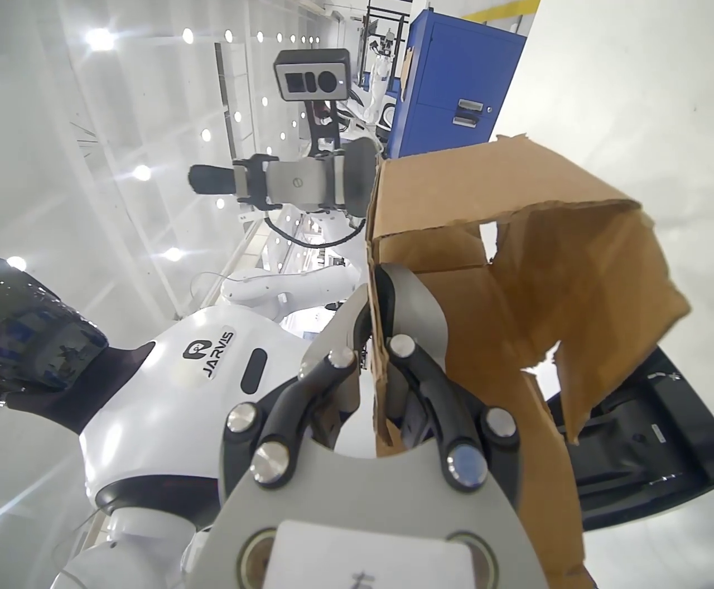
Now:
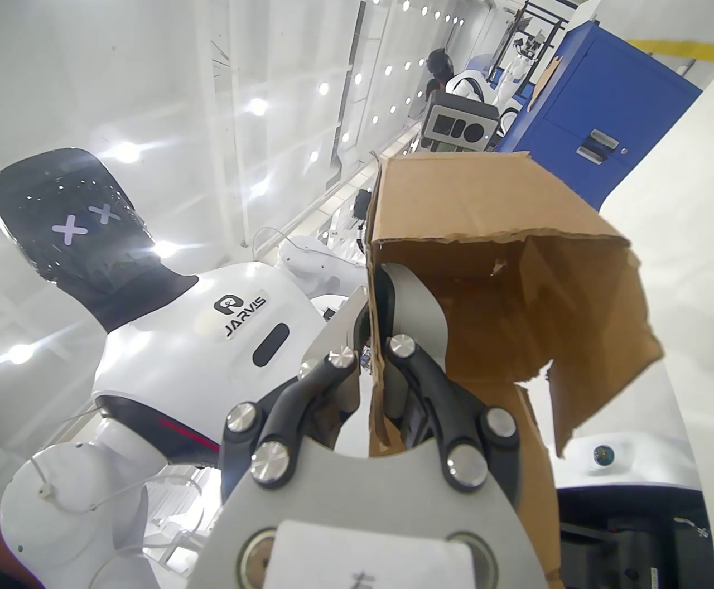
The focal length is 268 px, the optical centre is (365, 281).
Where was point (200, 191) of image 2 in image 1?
[111, 277]
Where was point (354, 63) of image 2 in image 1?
[229, 103]
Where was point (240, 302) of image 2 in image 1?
[208, 343]
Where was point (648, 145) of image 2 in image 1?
[499, 98]
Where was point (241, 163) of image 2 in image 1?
[146, 233]
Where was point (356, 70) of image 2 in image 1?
[233, 109]
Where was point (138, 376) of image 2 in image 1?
[132, 452]
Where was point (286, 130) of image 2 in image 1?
[182, 186]
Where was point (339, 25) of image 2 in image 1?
[200, 73]
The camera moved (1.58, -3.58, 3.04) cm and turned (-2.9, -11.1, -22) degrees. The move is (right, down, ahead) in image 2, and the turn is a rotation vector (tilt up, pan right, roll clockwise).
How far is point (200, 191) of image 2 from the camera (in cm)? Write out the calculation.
Same point in image 1: (111, 277)
Lens distortion: too large to triangulate
Depth ≈ 335.9 cm
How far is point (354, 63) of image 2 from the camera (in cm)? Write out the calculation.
Same point in image 1: (229, 103)
Lens distortion: too large to triangulate
Depth ≈ 456.9 cm
